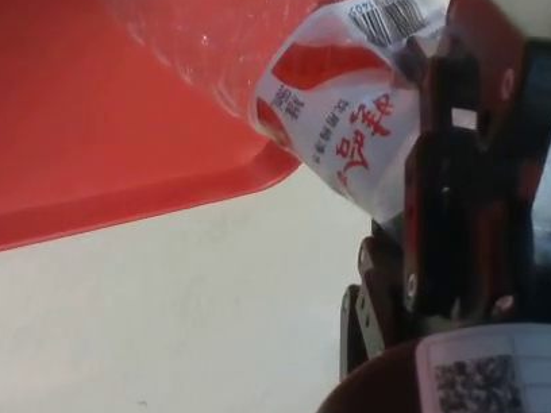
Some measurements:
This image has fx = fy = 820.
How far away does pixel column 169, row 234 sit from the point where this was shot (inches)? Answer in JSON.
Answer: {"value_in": 17.9}
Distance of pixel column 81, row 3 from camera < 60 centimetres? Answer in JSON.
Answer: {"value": true}
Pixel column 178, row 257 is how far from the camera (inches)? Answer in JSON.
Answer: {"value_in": 18.7}
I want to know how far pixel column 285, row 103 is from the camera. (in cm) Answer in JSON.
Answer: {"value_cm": 22.9}
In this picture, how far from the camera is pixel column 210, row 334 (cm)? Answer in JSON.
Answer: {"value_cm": 54.9}
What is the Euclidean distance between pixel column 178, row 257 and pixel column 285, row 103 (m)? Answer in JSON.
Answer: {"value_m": 0.259}
